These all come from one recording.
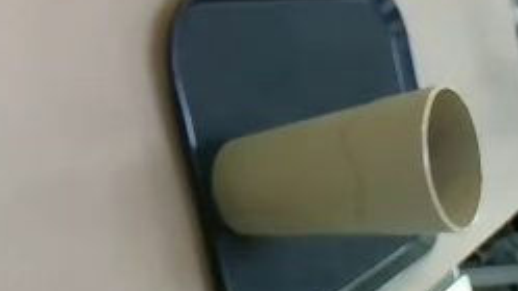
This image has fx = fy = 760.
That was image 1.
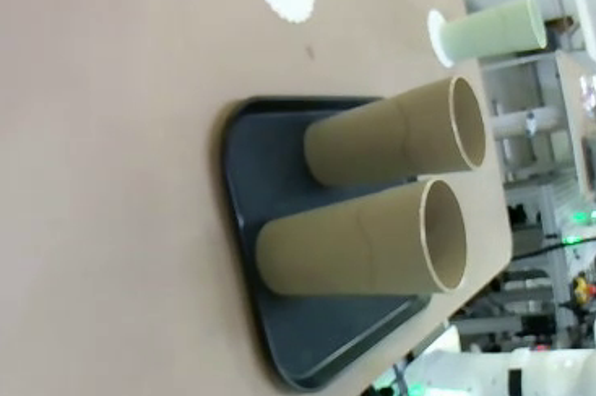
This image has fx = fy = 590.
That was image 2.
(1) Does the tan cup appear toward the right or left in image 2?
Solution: right
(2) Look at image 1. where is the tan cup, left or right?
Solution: right
